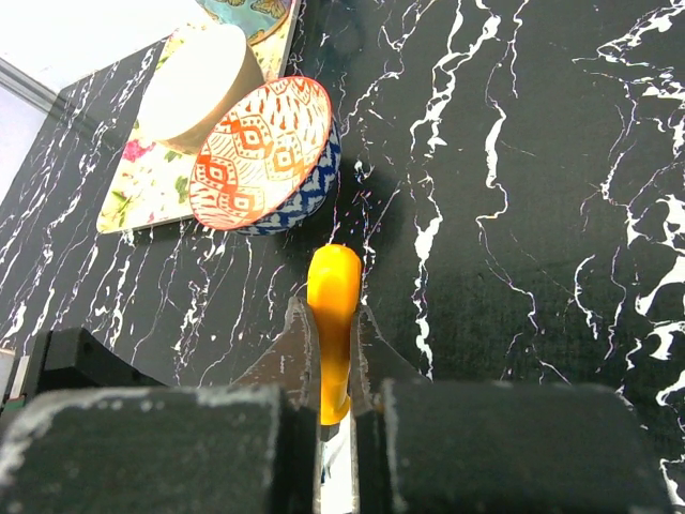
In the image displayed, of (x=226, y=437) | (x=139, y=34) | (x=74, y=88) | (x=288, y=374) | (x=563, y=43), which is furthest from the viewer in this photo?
(x=74, y=88)

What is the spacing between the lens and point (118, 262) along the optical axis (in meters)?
0.410

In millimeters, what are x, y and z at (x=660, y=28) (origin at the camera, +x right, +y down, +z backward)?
(171, -127, -226)

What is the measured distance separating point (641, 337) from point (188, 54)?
1.247 ft

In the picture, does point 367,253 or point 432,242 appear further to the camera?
point 367,253

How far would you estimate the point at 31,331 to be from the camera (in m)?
0.445

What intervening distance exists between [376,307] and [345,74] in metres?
0.210

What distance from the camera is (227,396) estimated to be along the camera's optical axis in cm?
3.8

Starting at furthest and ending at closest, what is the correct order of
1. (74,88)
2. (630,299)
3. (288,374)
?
(74,88) → (630,299) → (288,374)

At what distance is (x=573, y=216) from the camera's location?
0.210 meters

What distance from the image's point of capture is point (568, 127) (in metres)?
0.230

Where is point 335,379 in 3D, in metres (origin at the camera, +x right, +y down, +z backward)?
(-0.004, 0.040, -0.142)

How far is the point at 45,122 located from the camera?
0.709 m

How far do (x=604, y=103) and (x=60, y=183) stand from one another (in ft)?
2.074

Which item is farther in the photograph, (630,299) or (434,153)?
(434,153)

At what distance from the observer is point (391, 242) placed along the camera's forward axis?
0.851 ft

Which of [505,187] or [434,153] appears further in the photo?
[434,153]

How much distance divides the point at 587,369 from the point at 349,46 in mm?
310

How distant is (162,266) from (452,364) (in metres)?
0.274

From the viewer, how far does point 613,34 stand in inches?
9.40

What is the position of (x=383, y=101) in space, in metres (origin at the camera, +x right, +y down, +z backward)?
(0.028, -0.120, -0.312)

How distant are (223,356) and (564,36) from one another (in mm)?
302

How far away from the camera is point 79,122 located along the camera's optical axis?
0.624 meters
